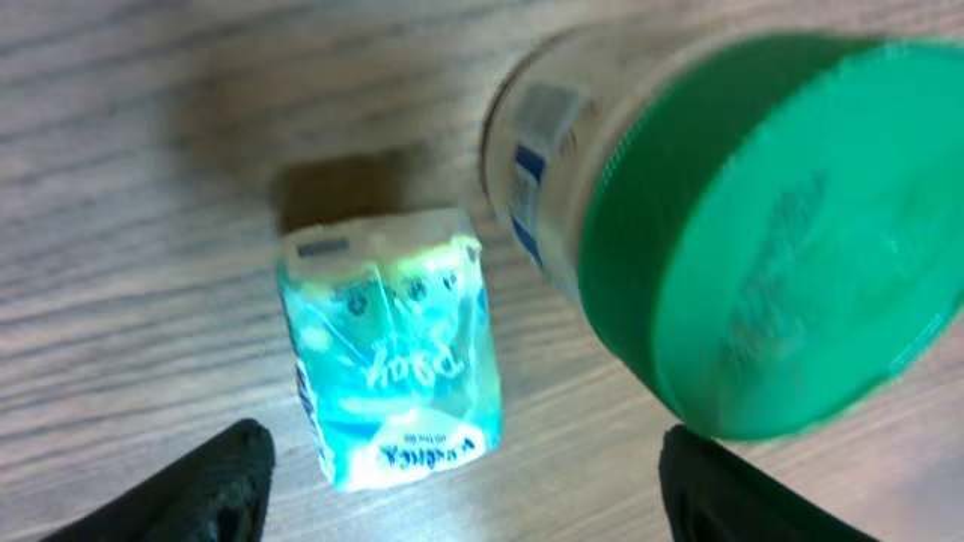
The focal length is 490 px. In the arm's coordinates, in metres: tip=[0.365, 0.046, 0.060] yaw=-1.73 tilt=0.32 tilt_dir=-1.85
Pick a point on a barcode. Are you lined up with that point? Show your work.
Barcode: at (550, 107)
Where the gripper would land: (437, 353)
Gap right in the picture ≈ 0.026 m
Gap up in the picture ≈ 0.058 m
Picture right, in the arm's axes = (cos(yaw), sin(yaw)) = (cos(-1.73), sin(-1.73)) = (-0.159, -0.987)
Picture up, in the arm's axes = (-sin(yaw), cos(yaw)) = (0.987, -0.159)
Move = gap right * picture right + gap up * picture up = 0.026 * (-0.159, -0.987) + 0.058 * (0.987, -0.159) = (0.053, -0.035) m
New position = tip + move = (0.365, 0.046) + (0.053, -0.035) = (0.418, 0.011) m
Length of the move = sqrt(0.053^2 + (-0.035)^2) = 0.064 m
Lined up (within 0.02 m)? 0.064 >= 0.02, so no
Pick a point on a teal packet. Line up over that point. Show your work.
Teal packet: at (380, 276)
Where the gripper would land: (437, 353)
Gap right in the picture ≈ -0.012 m
Gap up in the picture ≈ 0.022 m
Picture right, in the arm's axes = (cos(yaw), sin(yaw)) = (cos(-1.73), sin(-1.73)) = (-0.159, -0.987)
Picture up, in the arm's axes = (-sin(yaw), cos(yaw)) = (0.987, -0.159)
Move = gap right * picture right + gap up * picture up = -0.012 * (-0.159, -0.987) + 0.022 * (0.987, -0.159) = (0.024, 0.008) m
New position = tip + move = (0.365, 0.046) + (0.024, 0.008) = (0.389, 0.054) m
Length of the move = sqrt(0.024^2 + 0.008^2) = 0.025 m
Lined up to begin with (within 0.02 m)? 0.025 >= 0.02, so no
